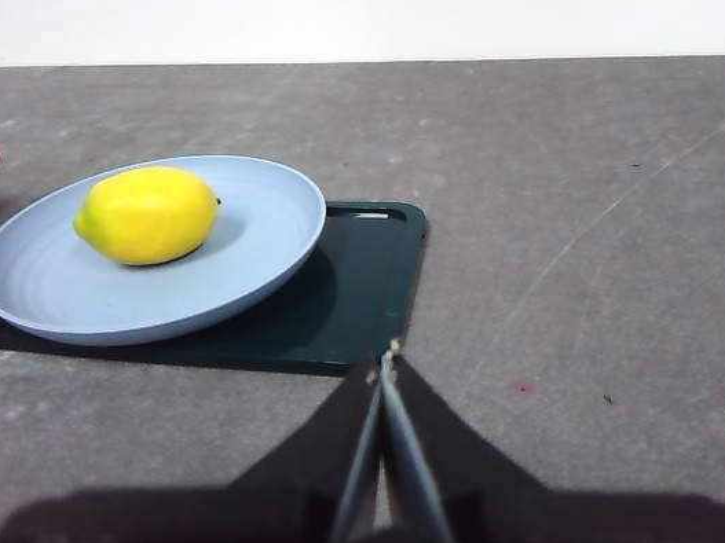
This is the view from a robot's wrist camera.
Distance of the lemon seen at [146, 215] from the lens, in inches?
13.4 inches.

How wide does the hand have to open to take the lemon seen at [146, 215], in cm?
5.4 centimeters.

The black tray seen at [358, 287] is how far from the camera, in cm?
35.2 centimeters.

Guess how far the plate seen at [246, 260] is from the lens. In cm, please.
37.3 centimeters.

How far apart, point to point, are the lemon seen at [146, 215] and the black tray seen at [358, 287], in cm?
12.3 centimeters.

